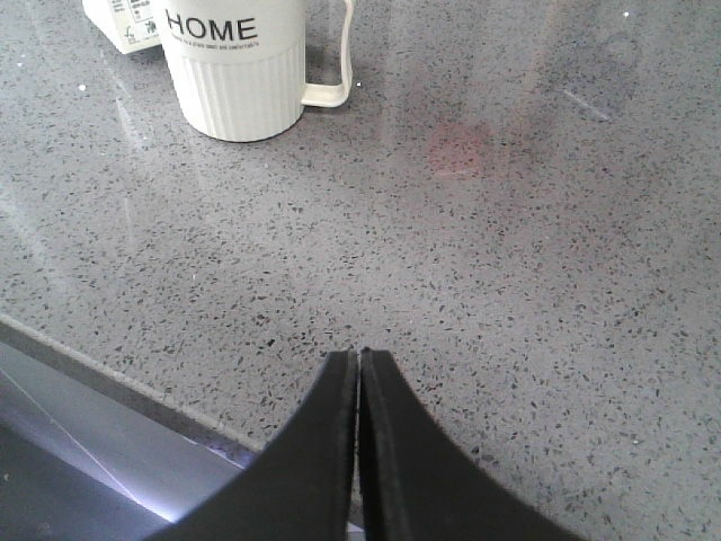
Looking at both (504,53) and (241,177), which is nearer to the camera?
(241,177)

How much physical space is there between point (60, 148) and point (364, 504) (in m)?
0.284

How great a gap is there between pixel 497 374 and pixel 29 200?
0.802 ft

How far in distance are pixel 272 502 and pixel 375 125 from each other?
11.62 inches

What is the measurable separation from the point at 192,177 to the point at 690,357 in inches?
10.09

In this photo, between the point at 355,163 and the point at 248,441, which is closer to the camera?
the point at 248,441

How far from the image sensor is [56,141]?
1.027 ft

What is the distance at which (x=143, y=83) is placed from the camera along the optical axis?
0.345 m

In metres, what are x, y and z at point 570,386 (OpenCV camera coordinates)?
(0.089, 0.054, 0.233)

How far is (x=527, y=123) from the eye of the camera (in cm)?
34.7

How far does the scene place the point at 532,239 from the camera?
0.934ft

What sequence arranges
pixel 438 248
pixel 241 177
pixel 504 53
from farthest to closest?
1. pixel 504 53
2. pixel 241 177
3. pixel 438 248

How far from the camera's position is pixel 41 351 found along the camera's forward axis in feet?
0.794

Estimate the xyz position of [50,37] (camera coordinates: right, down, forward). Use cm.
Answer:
(-20.3, -14.5, 37.0)

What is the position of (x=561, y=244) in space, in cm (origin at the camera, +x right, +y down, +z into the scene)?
(10.4, -0.7, 28.4)

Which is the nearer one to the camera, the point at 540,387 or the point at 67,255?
the point at 540,387

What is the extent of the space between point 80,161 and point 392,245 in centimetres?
17.6

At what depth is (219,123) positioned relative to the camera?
0.309 meters

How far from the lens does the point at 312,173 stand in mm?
308

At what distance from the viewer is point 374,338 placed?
242 mm

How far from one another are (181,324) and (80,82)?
194 mm

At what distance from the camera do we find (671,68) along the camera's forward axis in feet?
1.281

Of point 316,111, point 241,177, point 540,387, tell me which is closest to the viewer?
point 540,387
